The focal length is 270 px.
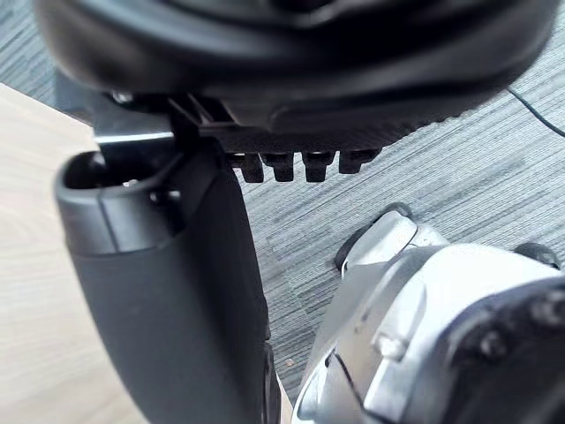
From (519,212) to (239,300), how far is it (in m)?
0.648

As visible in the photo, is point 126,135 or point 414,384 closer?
point 126,135

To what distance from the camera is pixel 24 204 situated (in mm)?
253

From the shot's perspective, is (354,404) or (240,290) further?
(354,404)

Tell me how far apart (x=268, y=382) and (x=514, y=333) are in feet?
0.252

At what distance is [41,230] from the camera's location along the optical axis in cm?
25.8

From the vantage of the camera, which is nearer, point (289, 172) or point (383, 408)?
point (383, 408)

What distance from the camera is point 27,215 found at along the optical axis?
0.251 metres

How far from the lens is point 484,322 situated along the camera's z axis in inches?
3.20

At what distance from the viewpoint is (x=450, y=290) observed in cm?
10.8

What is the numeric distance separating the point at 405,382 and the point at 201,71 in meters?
0.115

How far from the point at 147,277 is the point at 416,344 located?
0.326ft

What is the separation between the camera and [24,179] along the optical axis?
0.266m

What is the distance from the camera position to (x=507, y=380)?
0.216ft

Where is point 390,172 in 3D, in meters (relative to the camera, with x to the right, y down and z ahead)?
(0.225, -0.092, 0.582)

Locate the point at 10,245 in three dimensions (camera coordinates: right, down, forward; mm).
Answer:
(-238, 26, 225)

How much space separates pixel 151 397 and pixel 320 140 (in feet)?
0.246

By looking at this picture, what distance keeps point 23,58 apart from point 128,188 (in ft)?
4.424

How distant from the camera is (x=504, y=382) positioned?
6.6cm

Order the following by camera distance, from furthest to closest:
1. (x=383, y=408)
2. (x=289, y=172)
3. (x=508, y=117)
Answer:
(x=508, y=117) > (x=289, y=172) > (x=383, y=408)

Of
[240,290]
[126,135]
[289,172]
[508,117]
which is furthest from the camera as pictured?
[508,117]

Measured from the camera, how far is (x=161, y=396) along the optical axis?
60 mm

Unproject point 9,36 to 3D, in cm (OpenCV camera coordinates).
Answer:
(-101.7, -65.0, 92.7)
